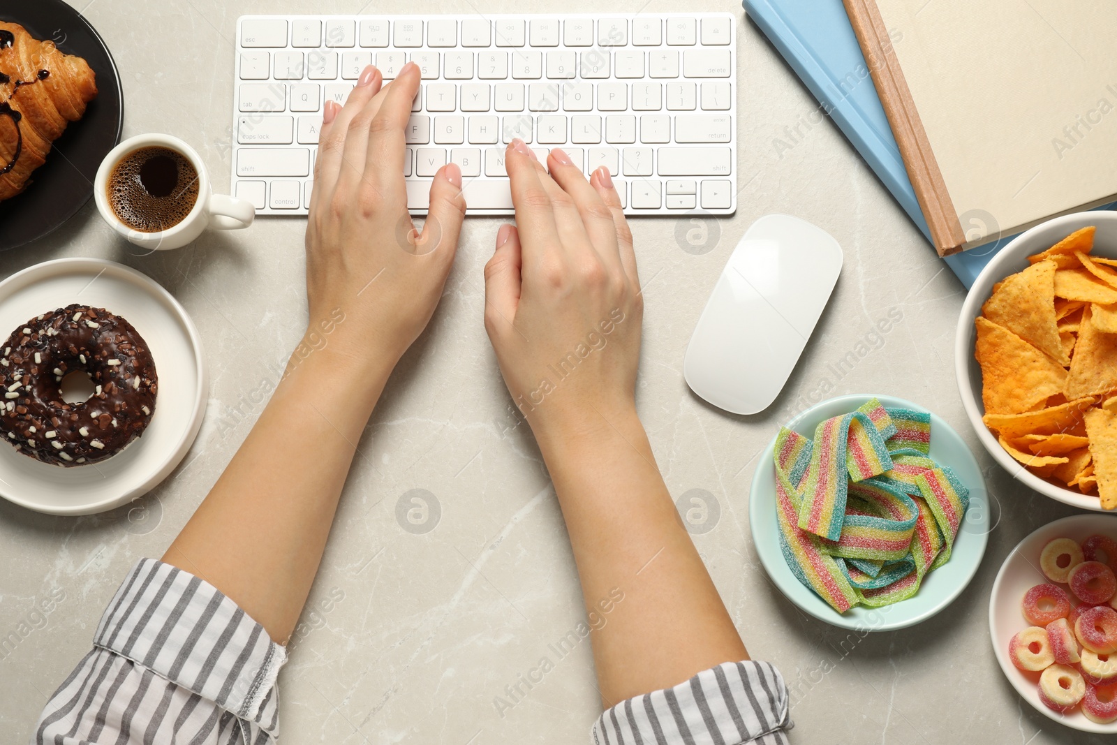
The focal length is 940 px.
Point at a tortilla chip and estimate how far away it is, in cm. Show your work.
Pixel: (1042, 420)
Opposite edges: (986, 426), (1092, 404)
Span in pixels = sqrt((1092 - 986)**2 + (426 - 404)**2) = 108 px
Real span ~ 5.3 cm
Distance = focal length * real span / span in pixels = 940 * 5.3 / 108 = 46.1 cm
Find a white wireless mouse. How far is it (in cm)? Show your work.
Pixel: (761, 313)
Opposite edges: (714, 404), (808, 223)
Span in pixels = sqrt((808 - 714)**2 + (404 - 223)**2) = 204 px
Real span ~ 11.5 cm
Distance = focal length * real span / span in pixels = 940 * 11.5 / 204 = 53.0 cm
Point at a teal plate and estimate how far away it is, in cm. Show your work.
Pixel: (932, 583)
Opposite edges: (748, 512), (986, 541)
Span in pixels = sqrt((986 - 748)**2 + (541 - 512)**2) = 240 px
Real span ~ 12.9 cm
Distance = focal length * real span / span in pixels = 940 * 12.9 / 240 = 50.5 cm
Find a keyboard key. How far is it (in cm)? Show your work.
Pixel: (695, 161)
Opposite edges: (659, 161), (731, 160)
Span in pixels = sqrt((731 - 659)**2 + (161 - 160)**2) = 72 px
Real span ~ 4.1 cm
Distance = focal length * real span / span in pixels = 940 * 4.1 / 72 = 53.5 cm
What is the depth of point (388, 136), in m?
0.52
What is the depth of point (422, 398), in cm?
54.5
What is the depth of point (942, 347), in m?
0.54
